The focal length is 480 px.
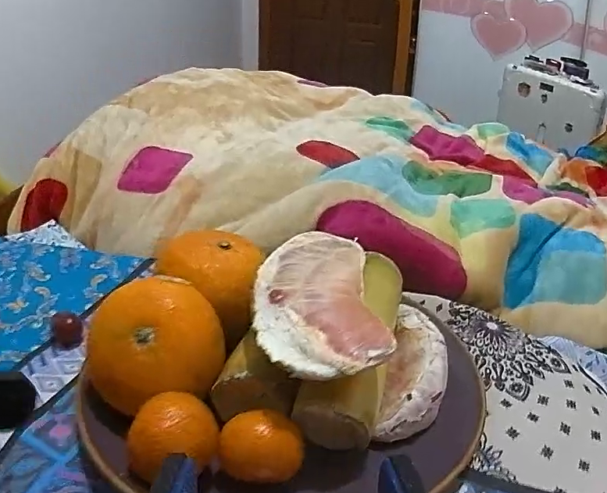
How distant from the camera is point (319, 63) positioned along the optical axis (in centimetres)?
263.0

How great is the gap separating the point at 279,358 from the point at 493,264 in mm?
361

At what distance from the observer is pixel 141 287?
0.199m

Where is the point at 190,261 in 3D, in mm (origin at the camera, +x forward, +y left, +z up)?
(236, 56, -6)

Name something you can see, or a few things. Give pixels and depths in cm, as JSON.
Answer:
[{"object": "small red fruit", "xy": [68, 327], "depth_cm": 25.9}, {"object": "peeled pomelo", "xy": [326, 306], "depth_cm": 18.8}, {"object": "dark plate", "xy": [462, 427], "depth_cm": 19.1}]

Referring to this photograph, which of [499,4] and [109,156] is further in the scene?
[499,4]

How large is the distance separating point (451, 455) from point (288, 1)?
2.790 metres

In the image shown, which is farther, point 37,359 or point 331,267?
point 37,359

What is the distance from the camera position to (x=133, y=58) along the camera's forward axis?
6.065 feet

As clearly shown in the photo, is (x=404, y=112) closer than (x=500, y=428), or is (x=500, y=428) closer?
(x=500, y=428)

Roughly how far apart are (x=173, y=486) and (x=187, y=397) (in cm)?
7.6

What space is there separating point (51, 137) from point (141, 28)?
2.184 feet

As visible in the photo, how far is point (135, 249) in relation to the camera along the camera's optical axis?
0.541 metres

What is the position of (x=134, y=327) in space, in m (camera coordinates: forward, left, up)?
(0.185, 0.068, -0.031)

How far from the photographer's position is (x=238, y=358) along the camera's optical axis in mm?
198

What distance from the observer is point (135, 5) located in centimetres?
175.9

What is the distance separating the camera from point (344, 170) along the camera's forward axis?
53.0 cm

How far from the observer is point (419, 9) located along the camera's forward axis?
180.5cm
